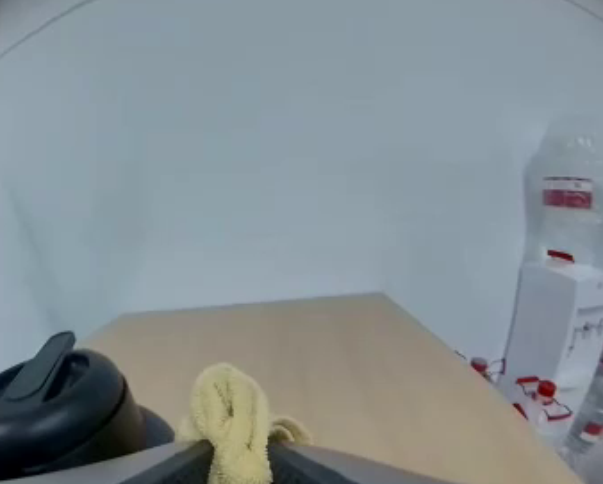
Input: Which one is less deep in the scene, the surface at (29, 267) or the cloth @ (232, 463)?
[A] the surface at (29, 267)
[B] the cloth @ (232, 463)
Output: B
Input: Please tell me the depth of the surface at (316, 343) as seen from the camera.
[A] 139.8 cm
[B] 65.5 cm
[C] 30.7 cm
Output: B
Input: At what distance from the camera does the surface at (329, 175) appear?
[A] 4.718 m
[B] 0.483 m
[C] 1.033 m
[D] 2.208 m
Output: C
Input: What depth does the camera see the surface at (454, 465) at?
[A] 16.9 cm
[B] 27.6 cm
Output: B
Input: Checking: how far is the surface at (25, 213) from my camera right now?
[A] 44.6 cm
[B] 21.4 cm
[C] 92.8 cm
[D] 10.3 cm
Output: C
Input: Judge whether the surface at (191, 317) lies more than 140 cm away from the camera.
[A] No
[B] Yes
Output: A
